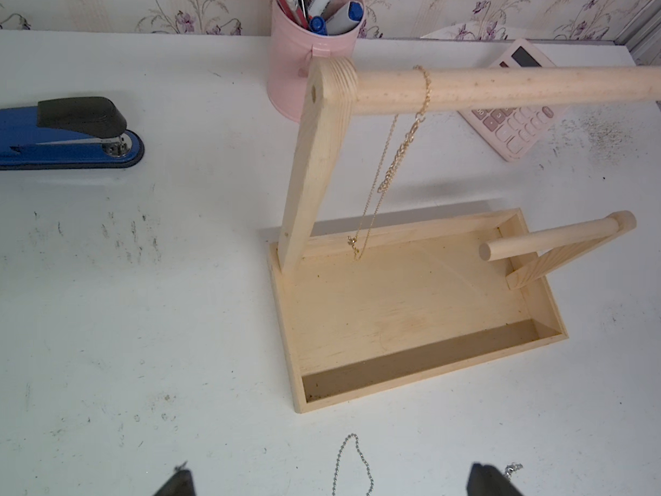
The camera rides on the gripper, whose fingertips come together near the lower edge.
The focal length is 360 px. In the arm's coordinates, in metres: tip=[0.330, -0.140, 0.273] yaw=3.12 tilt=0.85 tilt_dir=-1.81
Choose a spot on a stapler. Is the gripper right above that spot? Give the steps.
Stapler: at (69, 132)
Going straight down, the gripper lands at: (271, 441)
Gap right in the image ≈ -0.198 m
Gap up in the image ≈ 0.247 m
Image right, in the arm's axes = (cos(yaw), sin(yaw)) = (cos(3.12), sin(3.12)) = (-1.000, 0.022)
Image up, in the arm's axes = (-sin(yaw), cos(yaw)) = (-0.022, -1.000)
Move = gap right × image right + gap up × image up = -0.198 × (-1.000, 0.022) + 0.247 × (-0.022, -1.000) = (0.193, -0.251) m
Goal = tip + move = (0.330, -0.140) + (0.193, -0.251) = (0.523, -0.391) m
Length of the move = √(0.193² + (-0.251)²) = 0.317 m
Lined up (within 0.02 m)? 0.317 ≥ 0.02, so no
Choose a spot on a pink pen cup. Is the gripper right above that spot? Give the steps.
Pink pen cup: at (296, 45)
Going straight down, the gripper lands at: (271, 441)
Gap right in the image ≈ -0.001 m
Gap up in the image ≈ 0.334 m
Image right, in the arm's axes = (cos(yaw), sin(yaw)) = (cos(3.12), sin(3.12)) = (-1.000, 0.022)
Image up, in the arm's axes = (-sin(yaw), cos(yaw)) = (-0.022, -1.000)
Move = gap right × image right + gap up × image up = -0.001 × (-1.000, 0.022) + 0.334 × (-0.022, -1.000) = (-0.006, -0.334) m
Goal = tip + move = (0.330, -0.140) + (-0.006, -0.334) = (0.324, -0.474) m
Length of the move = √((-0.006)² + (-0.334)²) = 0.334 m
Lined up (within 0.02 m)? 0.334 ≥ 0.02, so no
